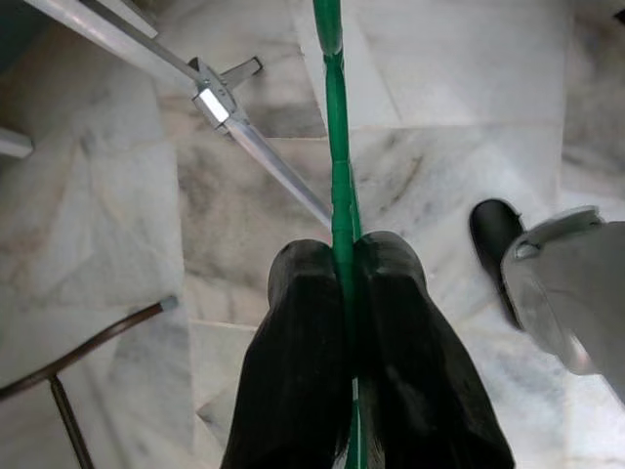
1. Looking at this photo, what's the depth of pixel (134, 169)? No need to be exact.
81 centimetres or so.
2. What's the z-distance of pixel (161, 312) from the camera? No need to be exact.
It's roughly 77 centimetres from the lens.
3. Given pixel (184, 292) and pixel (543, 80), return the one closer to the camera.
Pixel (543, 80).
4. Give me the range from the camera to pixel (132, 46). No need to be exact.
The depth is 31 centimetres.
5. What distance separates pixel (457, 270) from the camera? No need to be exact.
About 60 centimetres from the camera.
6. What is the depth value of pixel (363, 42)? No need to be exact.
The camera is 65 centimetres from pixel (363, 42).
